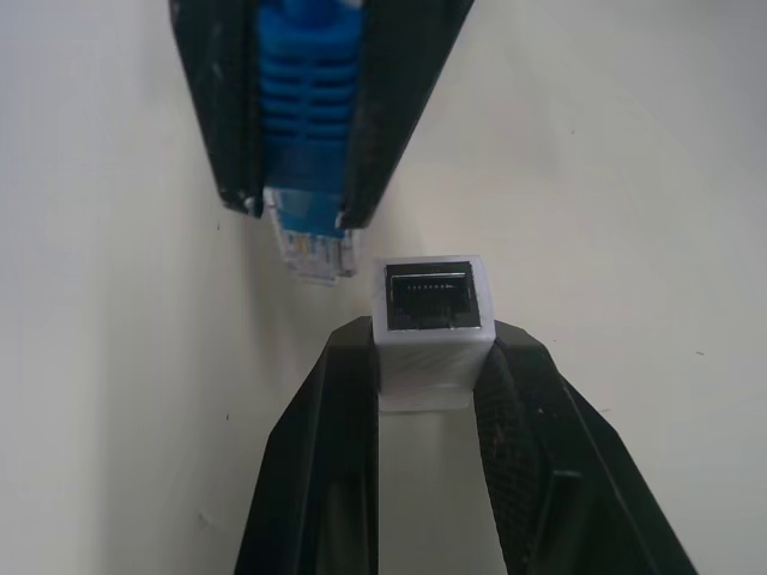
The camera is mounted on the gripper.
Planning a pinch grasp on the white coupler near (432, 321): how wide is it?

2.0 centimeters

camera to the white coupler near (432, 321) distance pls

8.0 centimeters

